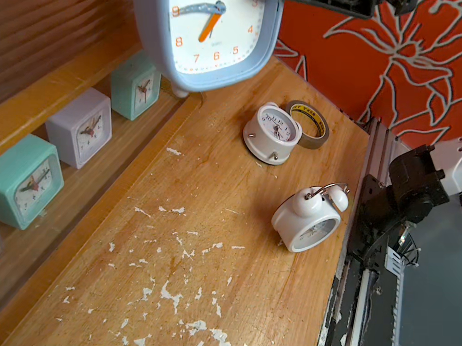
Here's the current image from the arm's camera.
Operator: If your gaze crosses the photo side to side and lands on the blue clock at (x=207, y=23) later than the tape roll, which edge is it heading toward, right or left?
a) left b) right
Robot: a)
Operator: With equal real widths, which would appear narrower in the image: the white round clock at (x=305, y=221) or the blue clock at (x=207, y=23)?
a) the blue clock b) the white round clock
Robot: b)
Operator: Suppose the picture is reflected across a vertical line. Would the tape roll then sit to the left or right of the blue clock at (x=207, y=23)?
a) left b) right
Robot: a)
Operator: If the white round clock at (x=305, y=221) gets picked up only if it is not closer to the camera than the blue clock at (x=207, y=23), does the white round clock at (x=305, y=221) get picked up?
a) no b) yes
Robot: b)
